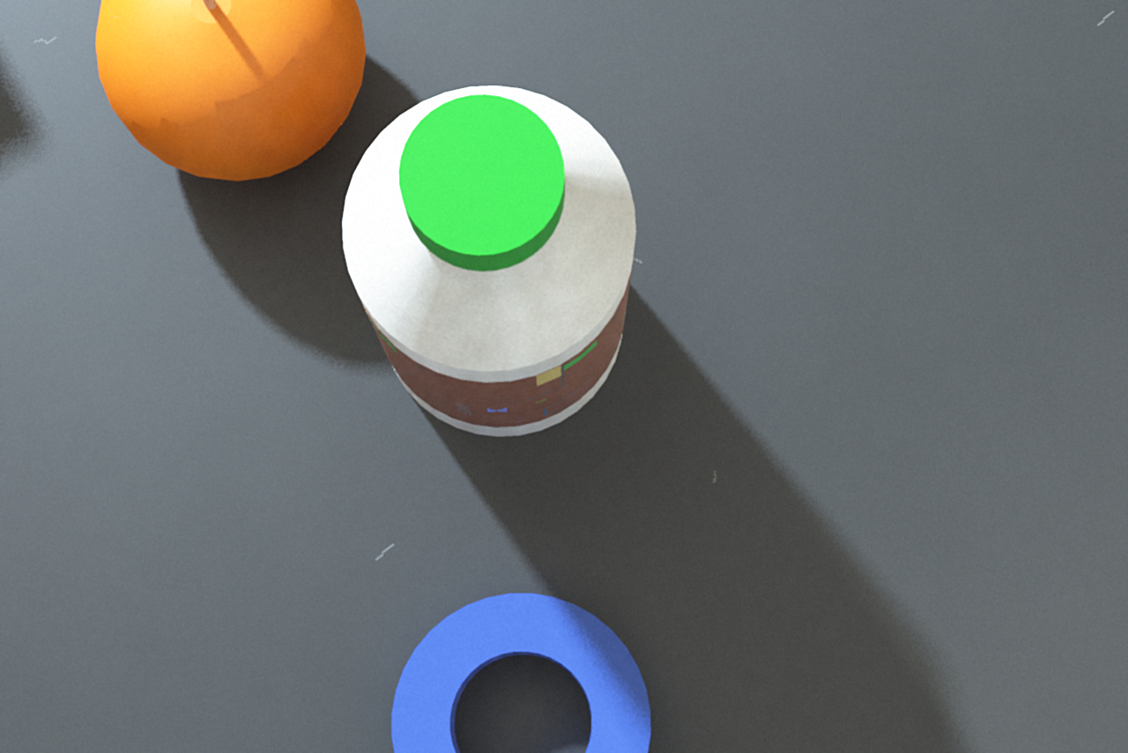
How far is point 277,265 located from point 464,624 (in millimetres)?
101

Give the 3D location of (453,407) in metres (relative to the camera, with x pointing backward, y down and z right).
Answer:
(-0.450, 0.007, -0.025)

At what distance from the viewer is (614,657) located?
0.454 m

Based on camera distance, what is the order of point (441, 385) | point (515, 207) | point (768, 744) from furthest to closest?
1. point (768, 744)
2. point (441, 385)
3. point (515, 207)

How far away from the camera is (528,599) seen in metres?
0.456

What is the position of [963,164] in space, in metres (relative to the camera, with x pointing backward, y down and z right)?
(-0.493, -0.052, 0.098)

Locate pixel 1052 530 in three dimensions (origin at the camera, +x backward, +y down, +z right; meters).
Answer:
(-0.478, 0.036, 0.116)

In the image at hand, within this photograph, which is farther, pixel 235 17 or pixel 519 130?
pixel 235 17

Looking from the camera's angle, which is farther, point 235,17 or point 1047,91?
point 1047,91

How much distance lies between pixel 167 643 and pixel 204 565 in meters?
0.020

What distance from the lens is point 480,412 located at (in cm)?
44.7

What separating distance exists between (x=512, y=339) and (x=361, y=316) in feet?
0.346

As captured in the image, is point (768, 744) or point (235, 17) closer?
point (235, 17)

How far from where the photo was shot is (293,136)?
0.455 meters

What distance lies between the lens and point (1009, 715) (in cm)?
47.0

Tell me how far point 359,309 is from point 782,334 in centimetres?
10.2

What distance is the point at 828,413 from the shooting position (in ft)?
1.583

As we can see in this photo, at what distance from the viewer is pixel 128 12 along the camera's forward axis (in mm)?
446

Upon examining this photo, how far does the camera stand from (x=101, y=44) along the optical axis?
45.5 centimetres

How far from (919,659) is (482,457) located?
0.113 m

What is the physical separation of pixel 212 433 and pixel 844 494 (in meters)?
0.151

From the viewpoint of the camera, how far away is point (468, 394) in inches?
16.71

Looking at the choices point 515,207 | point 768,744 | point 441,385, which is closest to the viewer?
point 515,207
